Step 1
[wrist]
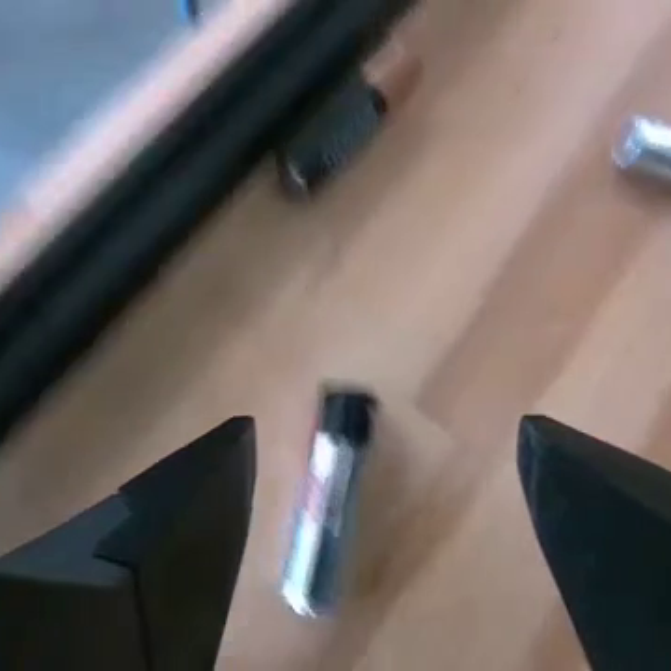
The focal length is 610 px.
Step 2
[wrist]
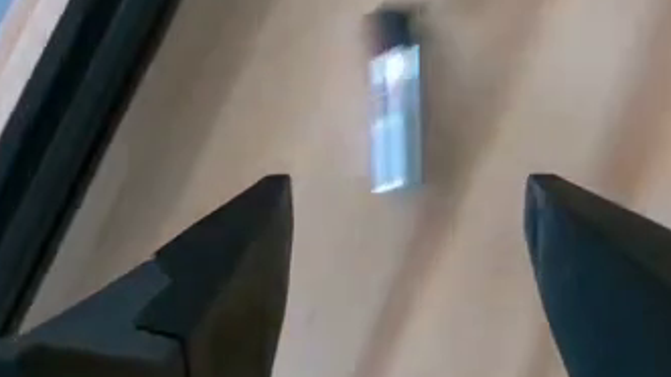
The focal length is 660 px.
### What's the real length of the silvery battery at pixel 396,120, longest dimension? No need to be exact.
5 cm

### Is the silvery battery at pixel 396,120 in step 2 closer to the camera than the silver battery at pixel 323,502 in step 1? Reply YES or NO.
NO

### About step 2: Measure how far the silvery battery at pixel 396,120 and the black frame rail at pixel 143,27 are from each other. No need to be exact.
7 cm

